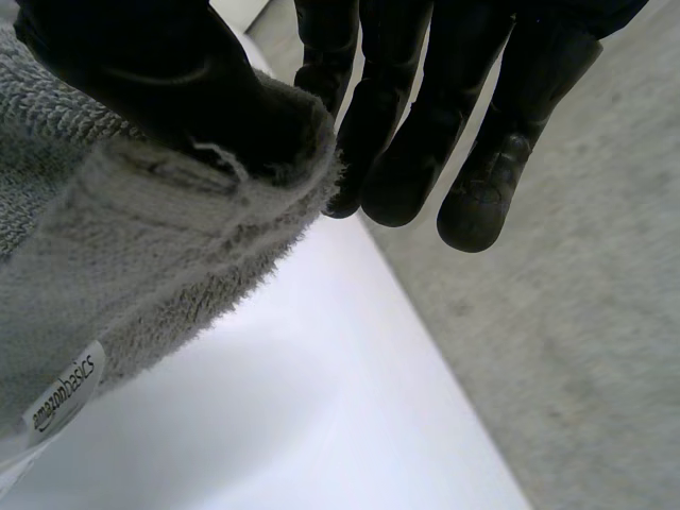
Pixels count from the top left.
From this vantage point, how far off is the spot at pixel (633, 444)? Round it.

56 cm

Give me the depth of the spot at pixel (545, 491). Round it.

62 cm

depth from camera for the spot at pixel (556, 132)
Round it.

62 cm

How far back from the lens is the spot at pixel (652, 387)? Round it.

55 cm

